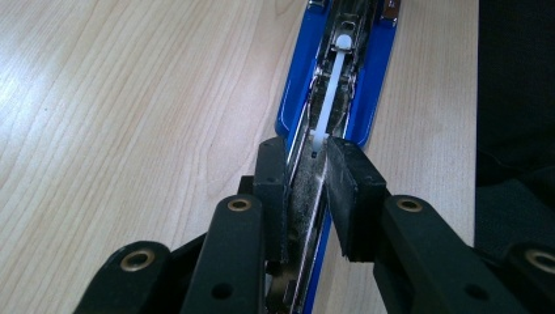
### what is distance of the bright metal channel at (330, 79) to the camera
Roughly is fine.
123 mm

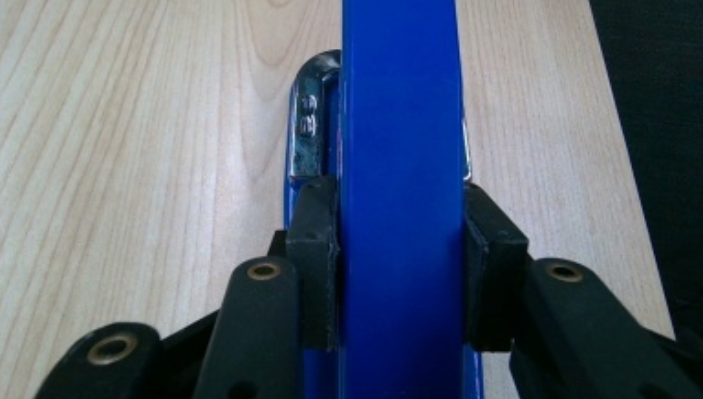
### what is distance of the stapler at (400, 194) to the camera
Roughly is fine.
78 mm

